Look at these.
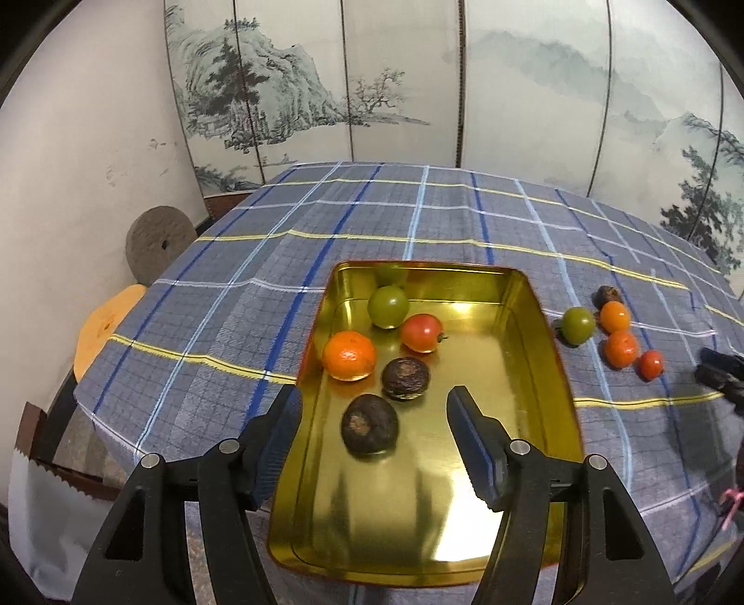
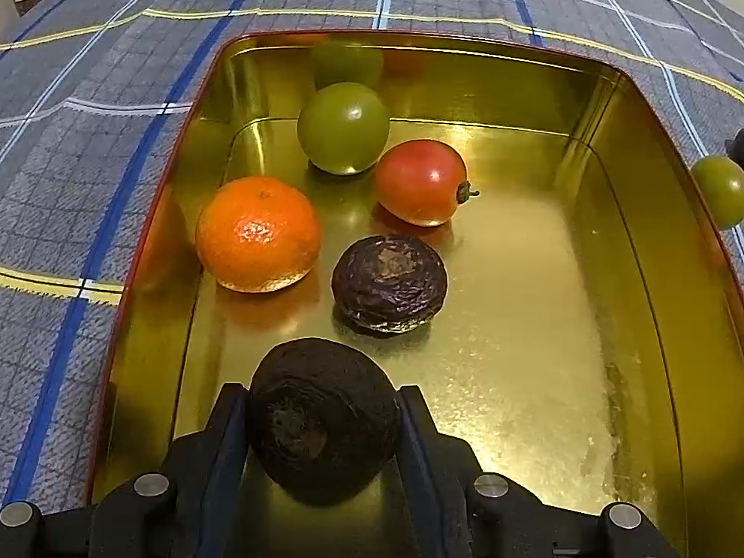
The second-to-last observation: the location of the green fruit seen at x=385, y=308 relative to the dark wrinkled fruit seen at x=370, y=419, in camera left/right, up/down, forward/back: 1.2 cm right, 7.1 cm up and 6.7 cm forward
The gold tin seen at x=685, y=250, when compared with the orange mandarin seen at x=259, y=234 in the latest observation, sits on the right.
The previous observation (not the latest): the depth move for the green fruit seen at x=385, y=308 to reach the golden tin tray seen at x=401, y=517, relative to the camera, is closer
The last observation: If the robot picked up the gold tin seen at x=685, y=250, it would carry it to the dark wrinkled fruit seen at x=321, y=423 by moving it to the left in the frame.
